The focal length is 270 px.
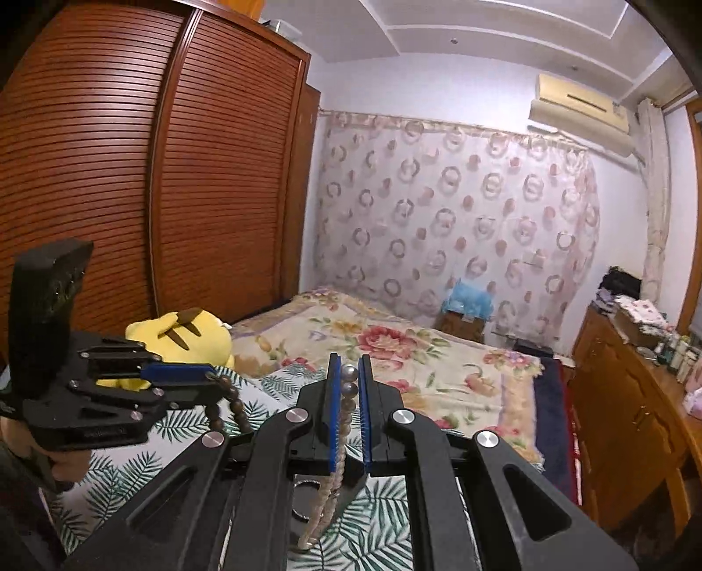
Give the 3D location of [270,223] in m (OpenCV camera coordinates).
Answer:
(-0.395, -0.365, 1.284)

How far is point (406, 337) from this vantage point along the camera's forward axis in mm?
1290

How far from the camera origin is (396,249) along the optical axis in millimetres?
2100

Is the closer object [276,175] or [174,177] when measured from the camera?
[174,177]

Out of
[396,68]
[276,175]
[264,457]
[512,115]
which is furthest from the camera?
[396,68]

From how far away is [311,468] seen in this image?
6.7cm

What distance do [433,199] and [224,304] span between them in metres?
1.595

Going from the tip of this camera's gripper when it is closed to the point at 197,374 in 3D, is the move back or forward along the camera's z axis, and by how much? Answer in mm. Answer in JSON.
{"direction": "forward", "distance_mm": 45}

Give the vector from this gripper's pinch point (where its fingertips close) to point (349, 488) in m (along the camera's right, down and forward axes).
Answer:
(-0.001, 0.216, 0.162)

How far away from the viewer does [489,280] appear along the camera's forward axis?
6.050ft

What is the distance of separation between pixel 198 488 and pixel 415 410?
0.878m

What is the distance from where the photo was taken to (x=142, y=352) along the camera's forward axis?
0.162 m

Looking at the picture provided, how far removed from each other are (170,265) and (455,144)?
6.387 feet

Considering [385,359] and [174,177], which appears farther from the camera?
[385,359]

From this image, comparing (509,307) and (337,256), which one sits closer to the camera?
(509,307)

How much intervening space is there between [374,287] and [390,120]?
1.406m

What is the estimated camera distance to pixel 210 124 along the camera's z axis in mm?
779

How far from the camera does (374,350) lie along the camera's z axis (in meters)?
1.168

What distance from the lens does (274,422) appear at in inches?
2.96

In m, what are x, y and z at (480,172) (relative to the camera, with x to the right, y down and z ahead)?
(0.951, -0.899, 1.654)

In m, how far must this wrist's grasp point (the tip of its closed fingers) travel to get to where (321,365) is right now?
0.918

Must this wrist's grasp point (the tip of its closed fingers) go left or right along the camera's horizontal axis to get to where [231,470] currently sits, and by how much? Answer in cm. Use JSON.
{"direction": "left", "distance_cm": 3.7}

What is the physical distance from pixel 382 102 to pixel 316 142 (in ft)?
2.248

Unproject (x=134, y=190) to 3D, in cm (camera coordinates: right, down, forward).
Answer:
(-72.3, -35.5, 64.6)

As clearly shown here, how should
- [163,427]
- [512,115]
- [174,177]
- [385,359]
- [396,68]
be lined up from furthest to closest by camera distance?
[396,68]
[512,115]
[385,359]
[174,177]
[163,427]

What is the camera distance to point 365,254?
2.229m

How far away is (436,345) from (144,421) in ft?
4.162
